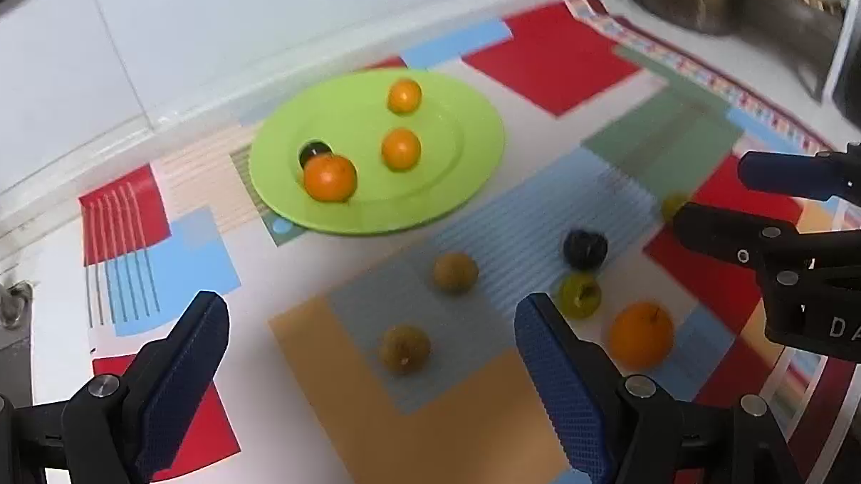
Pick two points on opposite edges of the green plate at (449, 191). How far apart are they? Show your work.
Real size ≈ 21.5 cm
Edges: (251, 177), (503, 126)
Size in pixels = √((503 - 251)² + (177 - 126)²) = 257 px
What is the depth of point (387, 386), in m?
0.230
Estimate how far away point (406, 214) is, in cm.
30.5
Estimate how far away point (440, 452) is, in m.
0.196
